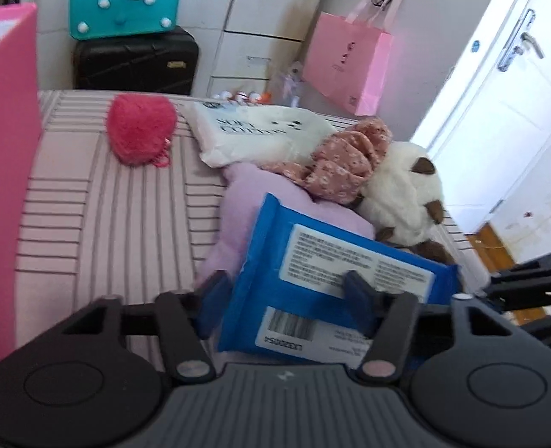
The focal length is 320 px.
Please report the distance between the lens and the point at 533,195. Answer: about 117.4 cm
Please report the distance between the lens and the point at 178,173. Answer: about 22.8 cm
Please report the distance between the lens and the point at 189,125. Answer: about 25.7 cm
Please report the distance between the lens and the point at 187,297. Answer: about 10.0 cm
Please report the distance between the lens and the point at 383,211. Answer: about 22.2 cm
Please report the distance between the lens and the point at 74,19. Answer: about 52.8 cm
